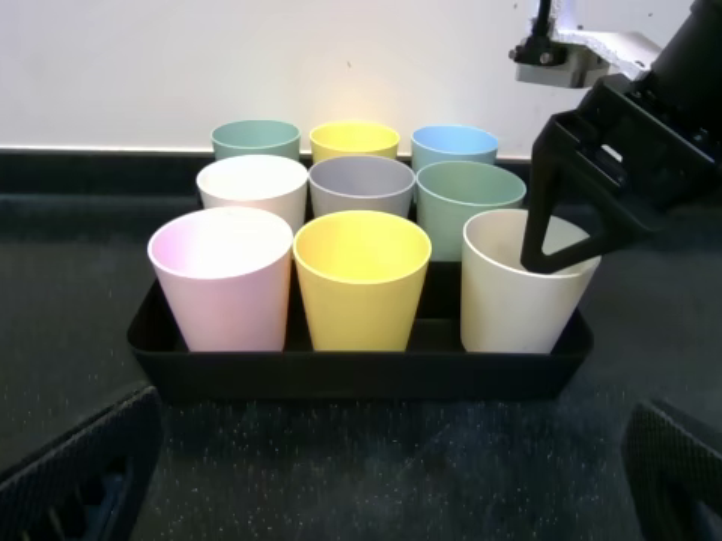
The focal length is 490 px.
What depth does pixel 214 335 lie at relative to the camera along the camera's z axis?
25.5 cm

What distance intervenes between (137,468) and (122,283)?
12.39 inches

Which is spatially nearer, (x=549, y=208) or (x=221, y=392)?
(x=549, y=208)

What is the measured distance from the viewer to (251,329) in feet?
0.844

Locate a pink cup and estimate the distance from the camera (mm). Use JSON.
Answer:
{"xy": [220, 278], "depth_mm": 230}

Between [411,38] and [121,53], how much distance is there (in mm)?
252

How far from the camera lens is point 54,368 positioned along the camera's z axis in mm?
298

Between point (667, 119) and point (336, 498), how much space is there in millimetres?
224

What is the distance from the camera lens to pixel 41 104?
0.442 m

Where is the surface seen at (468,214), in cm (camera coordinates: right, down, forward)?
(6.7, -3.5, 30.4)

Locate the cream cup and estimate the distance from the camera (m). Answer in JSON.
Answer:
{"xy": [521, 302], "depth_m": 0.252}

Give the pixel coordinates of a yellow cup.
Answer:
(360, 271)

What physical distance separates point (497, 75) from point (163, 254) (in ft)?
1.111

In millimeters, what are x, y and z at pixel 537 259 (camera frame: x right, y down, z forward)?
(91, -6, 249)

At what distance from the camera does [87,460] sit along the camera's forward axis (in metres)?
0.075

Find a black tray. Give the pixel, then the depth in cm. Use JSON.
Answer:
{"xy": [349, 368], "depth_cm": 26.1}

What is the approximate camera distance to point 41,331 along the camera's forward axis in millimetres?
325

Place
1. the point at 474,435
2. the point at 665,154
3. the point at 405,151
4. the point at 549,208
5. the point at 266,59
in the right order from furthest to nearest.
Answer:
the point at 405,151 → the point at 266,59 → the point at 474,435 → the point at 549,208 → the point at 665,154

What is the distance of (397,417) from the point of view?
275 mm

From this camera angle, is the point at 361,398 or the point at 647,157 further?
the point at 361,398

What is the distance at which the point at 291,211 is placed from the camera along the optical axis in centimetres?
32.4
